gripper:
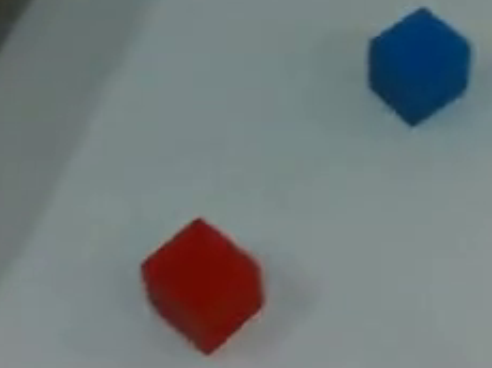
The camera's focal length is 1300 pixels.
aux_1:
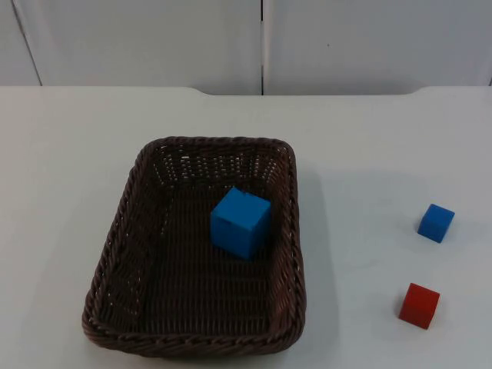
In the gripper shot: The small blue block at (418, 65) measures four centimetres across.
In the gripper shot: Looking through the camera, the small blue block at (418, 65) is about forty-nine centimetres away.
